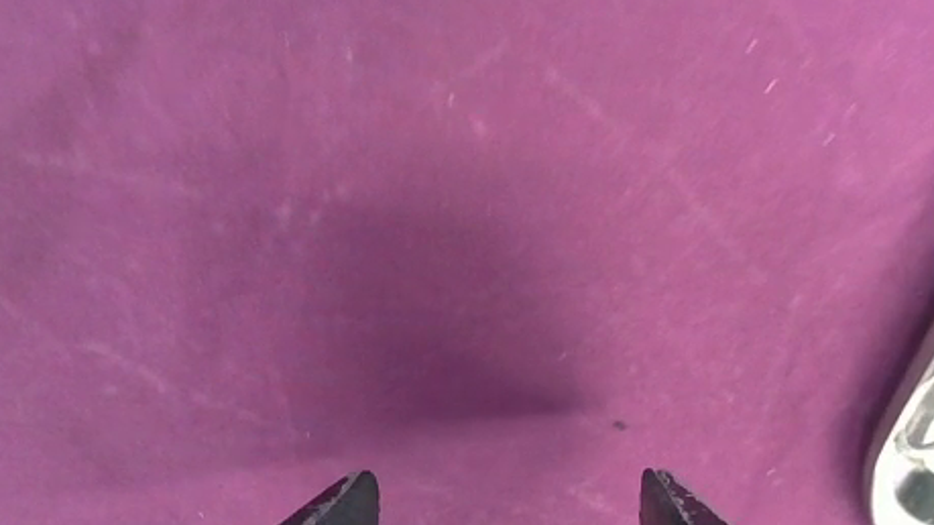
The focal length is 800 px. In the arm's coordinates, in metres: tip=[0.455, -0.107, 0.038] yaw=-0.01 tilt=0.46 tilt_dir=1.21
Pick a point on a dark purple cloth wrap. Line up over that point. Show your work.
Dark purple cloth wrap: pixel (399, 161)
Spot straight below the gripper: (498, 429)
Gap right in the picture: about -0.018 m
Gap up in the picture: about 0.056 m
Picture right, in the arm's axes = (cos(yaw), sin(yaw)) = (cos(-0.01), sin(-0.01)) = (1.000, -0.010)
Picture up, in the arm's axes = (-sin(yaw), cos(yaw)) = (0.010, 1.000)
Move = gap right * picture right + gap up * picture up = -0.018 * (1.000, -0.010) + 0.056 * (0.010, 1.000) = (-0.017, 0.056) m
Target = tip + move = (0.455, -0.107) + (-0.017, 0.056) = (0.438, -0.051) m
Distance to move = sqrt((-0.017)^2 + 0.056^2) = 0.059 m
Lined up before the move (within 0.02 m)? 0.059 >= 0.02, so no
